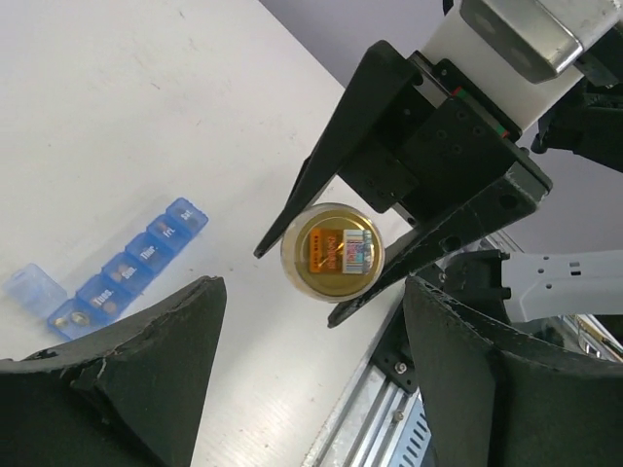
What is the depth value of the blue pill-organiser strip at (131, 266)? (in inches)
The depth is 13.8 inches.
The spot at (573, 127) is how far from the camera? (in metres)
It's about 0.215 metres away.
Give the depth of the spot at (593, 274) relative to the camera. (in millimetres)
It's 356 millimetres away.
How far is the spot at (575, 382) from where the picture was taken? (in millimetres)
50 millimetres, roughly.
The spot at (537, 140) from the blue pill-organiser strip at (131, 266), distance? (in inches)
The distance is about 13.3 inches.
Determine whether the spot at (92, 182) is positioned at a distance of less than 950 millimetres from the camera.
Yes.
